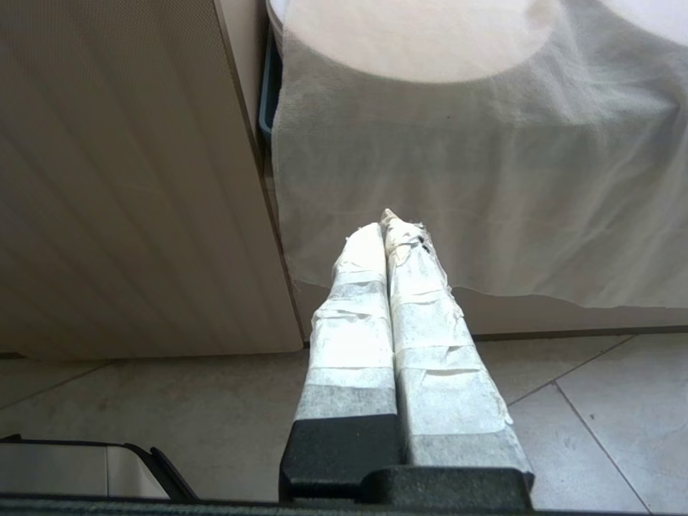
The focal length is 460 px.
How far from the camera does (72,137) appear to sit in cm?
32.4

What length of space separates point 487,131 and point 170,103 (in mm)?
230

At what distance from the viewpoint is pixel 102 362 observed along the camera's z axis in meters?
0.75

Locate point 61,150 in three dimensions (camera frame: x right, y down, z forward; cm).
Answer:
(-20.3, -7.8, 33.5)

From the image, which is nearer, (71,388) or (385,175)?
(385,175)

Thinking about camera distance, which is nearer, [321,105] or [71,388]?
[321,105]

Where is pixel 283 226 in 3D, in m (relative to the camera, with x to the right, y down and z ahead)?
(-0.057, -0.030, 0.439)

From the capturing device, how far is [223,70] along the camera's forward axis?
0.28 m

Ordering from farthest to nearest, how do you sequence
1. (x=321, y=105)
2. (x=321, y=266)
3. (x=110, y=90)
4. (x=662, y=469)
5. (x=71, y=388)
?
1. (x=71, y=388)
2. (x=662, y=469)
3. (x=321, y=266)
4. (x=321, y=105)
5. (x=110, y=90)

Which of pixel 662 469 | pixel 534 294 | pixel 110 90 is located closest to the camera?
pixel 110 90

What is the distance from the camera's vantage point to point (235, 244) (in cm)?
44.7

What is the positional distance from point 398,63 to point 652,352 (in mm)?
663

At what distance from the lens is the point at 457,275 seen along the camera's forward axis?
52.4 cm

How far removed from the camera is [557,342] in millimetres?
743

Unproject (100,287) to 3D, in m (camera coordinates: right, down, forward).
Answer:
(-0.267, 0.032, 0.511)

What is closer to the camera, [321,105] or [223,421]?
[321,105]

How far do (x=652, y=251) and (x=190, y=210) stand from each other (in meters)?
0.47

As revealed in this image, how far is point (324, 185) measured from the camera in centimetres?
39.4

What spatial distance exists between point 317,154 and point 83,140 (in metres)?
0.17

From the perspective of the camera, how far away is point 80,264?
471mm

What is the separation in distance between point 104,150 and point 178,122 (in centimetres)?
6.5

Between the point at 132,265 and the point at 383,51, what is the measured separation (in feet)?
1.05

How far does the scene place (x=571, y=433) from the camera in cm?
66.9
